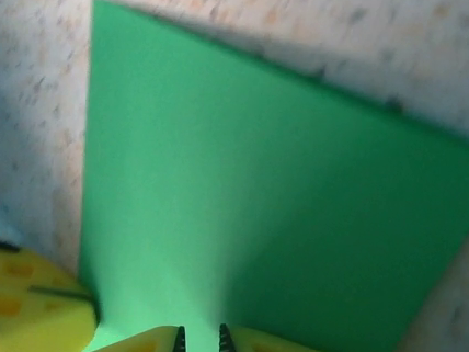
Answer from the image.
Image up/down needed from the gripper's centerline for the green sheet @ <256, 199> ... up
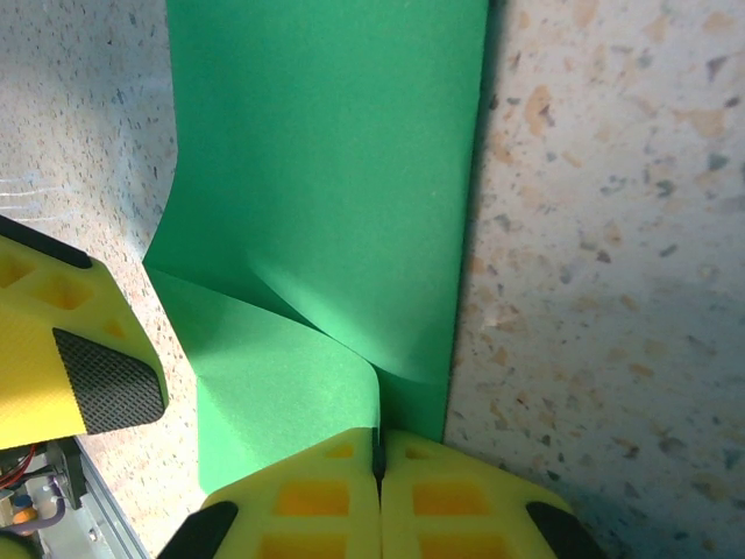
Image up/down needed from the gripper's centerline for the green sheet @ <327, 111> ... up
